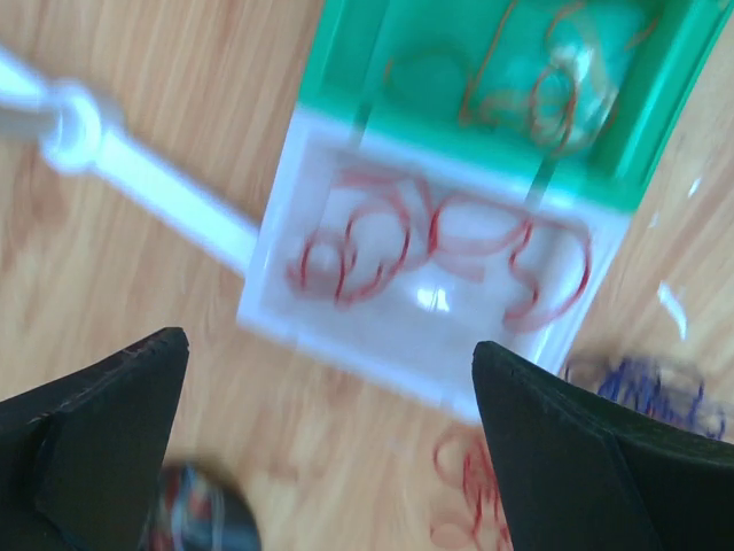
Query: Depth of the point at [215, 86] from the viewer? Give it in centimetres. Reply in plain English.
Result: The point at [215, 86] lies at roughly 33.2 cm from the camera.
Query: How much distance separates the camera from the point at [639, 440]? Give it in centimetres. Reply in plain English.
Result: Relative to the camera, the point at [639, 440] sits at a depth of 7.6 cm.
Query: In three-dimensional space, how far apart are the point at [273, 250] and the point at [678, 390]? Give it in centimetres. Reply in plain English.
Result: The actual distance between the point at [273, 250] and the point at [678, 390] is close to 25.7 cm.
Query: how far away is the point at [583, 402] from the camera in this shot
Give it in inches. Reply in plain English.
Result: The distance from the camera to the point at [583, 402] is 3.8 in.
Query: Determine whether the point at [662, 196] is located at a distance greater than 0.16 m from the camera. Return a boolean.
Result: true
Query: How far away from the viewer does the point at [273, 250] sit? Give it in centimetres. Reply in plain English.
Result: Along the camera's viewing axis, the point at [273, 250] is 26.6 cm out.
